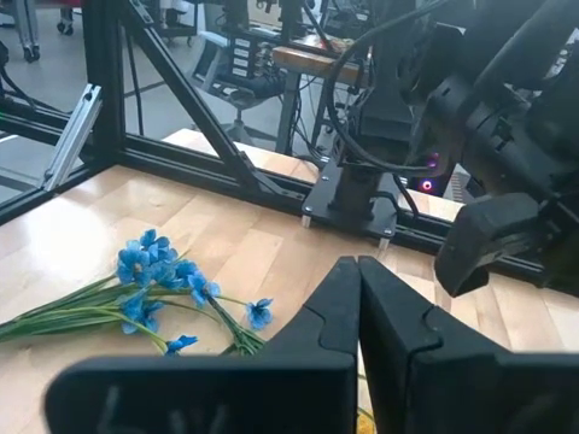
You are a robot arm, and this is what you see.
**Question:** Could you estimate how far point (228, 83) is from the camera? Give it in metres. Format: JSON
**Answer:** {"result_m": 2.2}

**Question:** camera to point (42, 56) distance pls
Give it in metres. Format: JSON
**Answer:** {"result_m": 3.4}

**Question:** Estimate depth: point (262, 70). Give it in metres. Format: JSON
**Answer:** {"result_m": 2.0}

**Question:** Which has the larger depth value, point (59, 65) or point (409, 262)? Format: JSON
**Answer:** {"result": "point (59, 65)"}

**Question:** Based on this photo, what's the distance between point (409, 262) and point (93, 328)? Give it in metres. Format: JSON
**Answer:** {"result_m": 0.3}

